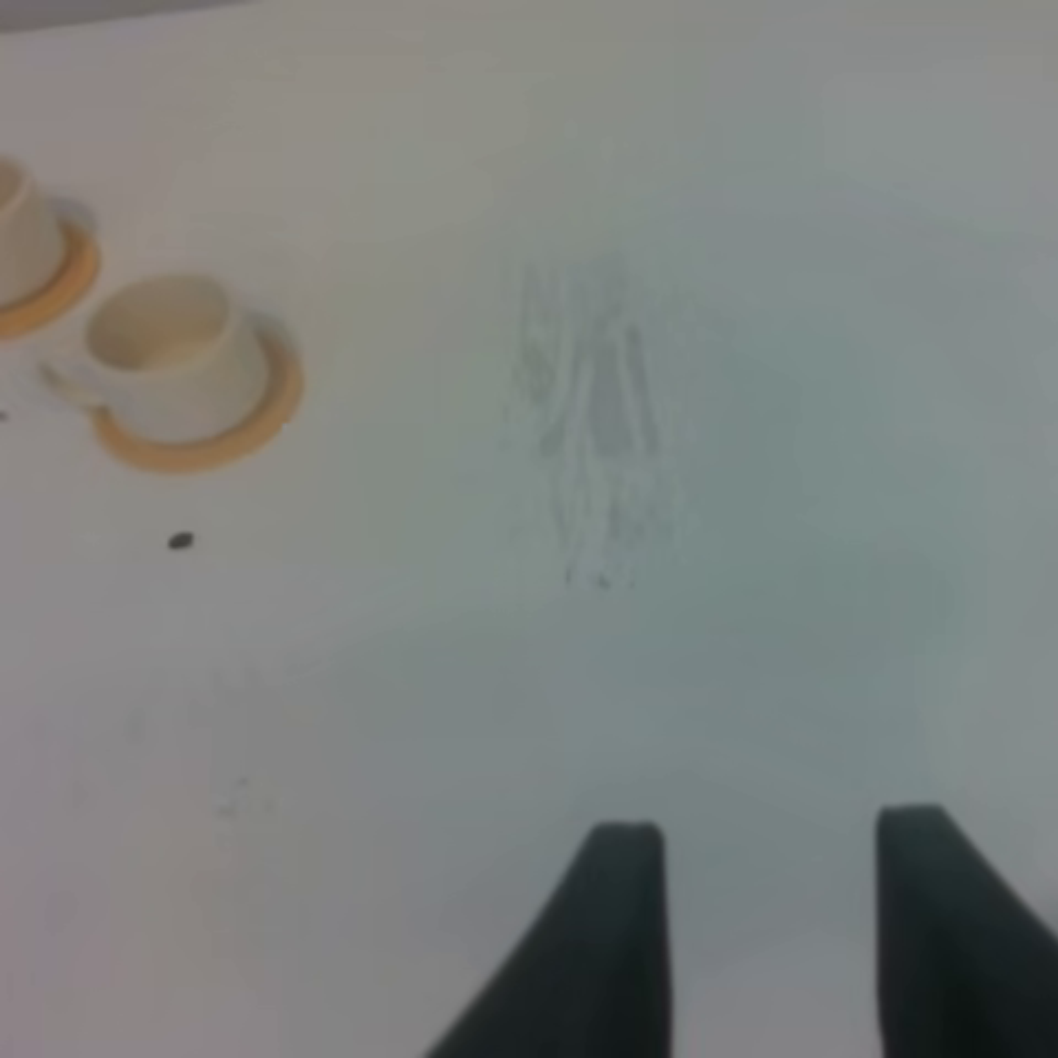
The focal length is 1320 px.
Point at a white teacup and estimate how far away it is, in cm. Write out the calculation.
Position in the image: (188, 329)
Endpoints: (104, 303), (230, 429)
Apparent span = √((230 − 104)² + (429 − 303)²) = 178 px
Physical span ≈ 6.0 cm
Distance from the camera = focal length × physical span ÷ apparent span = 1320 × 6.0 ÷ 178 = 44.5 cm
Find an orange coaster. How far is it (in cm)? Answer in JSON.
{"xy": [199, 457], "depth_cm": 47.0}
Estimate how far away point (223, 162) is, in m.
0.587
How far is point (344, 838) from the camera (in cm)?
38.1
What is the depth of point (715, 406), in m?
0.486
